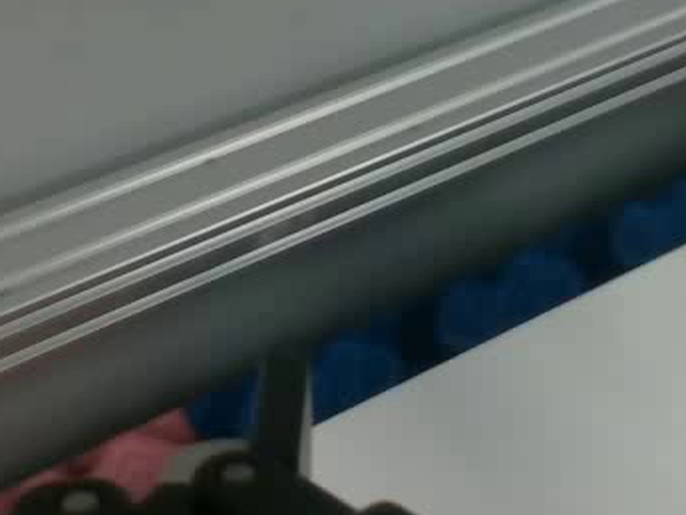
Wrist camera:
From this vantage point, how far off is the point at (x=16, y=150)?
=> 45.8 centimeters
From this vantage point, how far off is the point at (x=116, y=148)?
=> 48.9 centimeters
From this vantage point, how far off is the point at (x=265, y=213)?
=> 51.2 centimeters
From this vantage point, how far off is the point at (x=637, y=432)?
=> 52.4 centimeters
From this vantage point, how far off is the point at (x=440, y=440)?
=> 51.2 centimeters
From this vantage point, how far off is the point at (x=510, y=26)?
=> 55.0 centimeters
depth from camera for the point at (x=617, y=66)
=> 55.9 centimeters
